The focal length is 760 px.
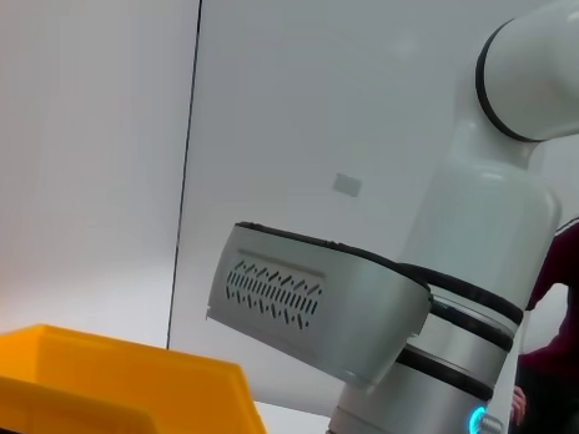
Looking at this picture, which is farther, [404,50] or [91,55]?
[404,50]

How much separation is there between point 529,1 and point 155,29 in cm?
39.1

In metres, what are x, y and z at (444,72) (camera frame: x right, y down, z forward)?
(0.166, -0.155, 0.842)

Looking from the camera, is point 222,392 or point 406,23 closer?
point 222,392

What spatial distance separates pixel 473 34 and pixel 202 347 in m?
0.468

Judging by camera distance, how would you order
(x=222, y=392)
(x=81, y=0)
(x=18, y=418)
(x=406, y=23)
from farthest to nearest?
(x=406, y=23)
(x=81, y=0)
(x=222, y=392)
(x=18, y=418)

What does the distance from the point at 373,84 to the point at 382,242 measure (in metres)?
0.177

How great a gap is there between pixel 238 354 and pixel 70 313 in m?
0.257

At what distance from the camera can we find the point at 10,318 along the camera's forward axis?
2.010 ft

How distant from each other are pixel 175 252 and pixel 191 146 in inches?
5.11

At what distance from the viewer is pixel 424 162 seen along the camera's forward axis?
0.847 m

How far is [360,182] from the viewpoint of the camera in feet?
2.834

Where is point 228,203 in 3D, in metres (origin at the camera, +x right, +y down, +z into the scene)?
(-0.072, -0.016, 0.901)

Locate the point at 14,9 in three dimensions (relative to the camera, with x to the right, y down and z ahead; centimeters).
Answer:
(-21.1, -15.9, 57.9)

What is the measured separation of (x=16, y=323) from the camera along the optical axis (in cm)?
62.1

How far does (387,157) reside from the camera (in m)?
0.857

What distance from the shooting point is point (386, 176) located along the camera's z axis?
0.857 metres

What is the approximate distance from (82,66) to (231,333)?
1.221 ft

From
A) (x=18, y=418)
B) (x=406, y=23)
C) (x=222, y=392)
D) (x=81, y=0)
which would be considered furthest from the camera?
(x=406, y=23)

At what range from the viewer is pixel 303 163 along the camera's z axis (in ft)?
2.884

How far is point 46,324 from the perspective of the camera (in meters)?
0.605

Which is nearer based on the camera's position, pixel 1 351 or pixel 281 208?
pixel 1 351

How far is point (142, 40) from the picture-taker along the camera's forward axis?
2.552 feet
